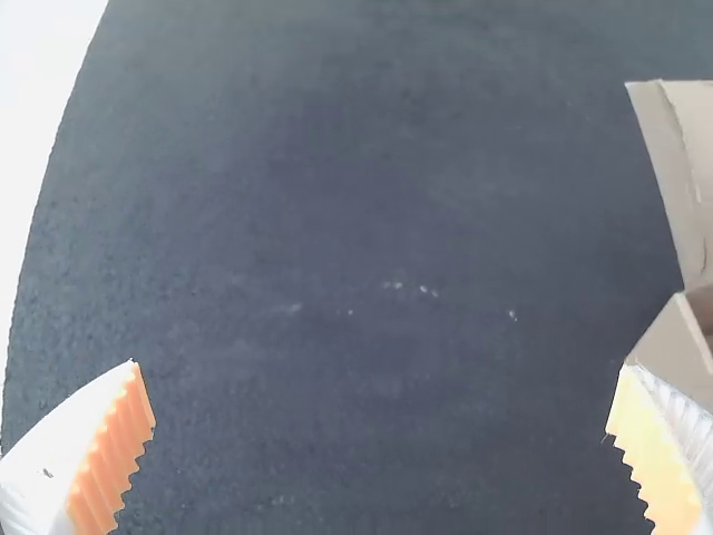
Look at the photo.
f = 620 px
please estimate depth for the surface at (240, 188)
About 0.45 m.
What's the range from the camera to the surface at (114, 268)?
About 0.41 m.
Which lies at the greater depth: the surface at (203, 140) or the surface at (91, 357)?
The surface at (203, 140).
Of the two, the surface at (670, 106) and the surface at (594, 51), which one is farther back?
The surface at (594, 51).
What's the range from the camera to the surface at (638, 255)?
About 0.42 m.
